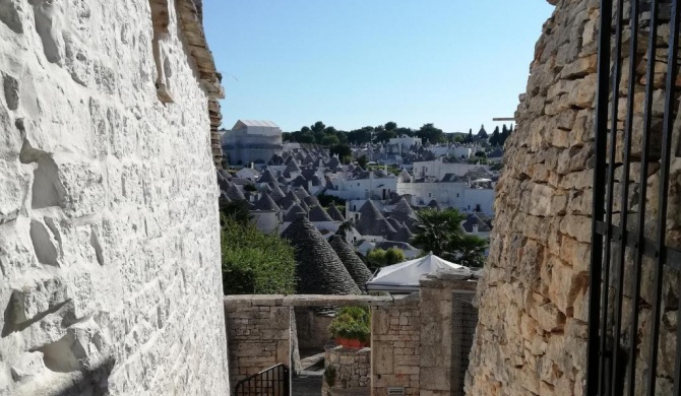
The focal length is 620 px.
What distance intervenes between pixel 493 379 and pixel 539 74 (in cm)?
187

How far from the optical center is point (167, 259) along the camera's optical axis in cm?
370

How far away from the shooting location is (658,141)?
218 centimetres

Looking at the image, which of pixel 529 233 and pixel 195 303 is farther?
pixel 195 303

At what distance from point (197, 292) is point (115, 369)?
7.99 feet

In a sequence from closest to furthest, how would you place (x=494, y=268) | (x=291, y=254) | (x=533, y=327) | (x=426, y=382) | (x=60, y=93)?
(x=60, y=93) < (x=533, y=327) < (x=494, y=268) < (x=426, y=382) < (x=291, y=254)

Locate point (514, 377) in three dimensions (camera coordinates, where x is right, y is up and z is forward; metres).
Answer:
(0.96, -0.99, 3.41)

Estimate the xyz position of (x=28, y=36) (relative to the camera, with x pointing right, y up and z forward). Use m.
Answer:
(-0.91, 0.48, 1.81)

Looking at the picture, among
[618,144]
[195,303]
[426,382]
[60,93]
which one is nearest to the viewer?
[60,93]

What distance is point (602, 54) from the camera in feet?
7.73

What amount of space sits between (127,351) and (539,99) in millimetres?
2484

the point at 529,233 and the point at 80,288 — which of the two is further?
the point at 529,233

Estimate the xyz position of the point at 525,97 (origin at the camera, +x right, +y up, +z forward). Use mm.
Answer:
(1140, 615, 3793)

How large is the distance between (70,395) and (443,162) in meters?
68.1

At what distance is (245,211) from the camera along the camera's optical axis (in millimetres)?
22172

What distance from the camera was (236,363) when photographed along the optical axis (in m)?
9.21

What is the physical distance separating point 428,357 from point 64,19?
771 centimetres

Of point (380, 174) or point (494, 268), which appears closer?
point (494, 268)

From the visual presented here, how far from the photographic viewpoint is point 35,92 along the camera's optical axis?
1.82 m

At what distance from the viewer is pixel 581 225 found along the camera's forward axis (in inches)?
104

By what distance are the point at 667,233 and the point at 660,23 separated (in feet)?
2.96

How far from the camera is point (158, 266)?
134 inches

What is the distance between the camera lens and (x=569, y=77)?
2.95 meters
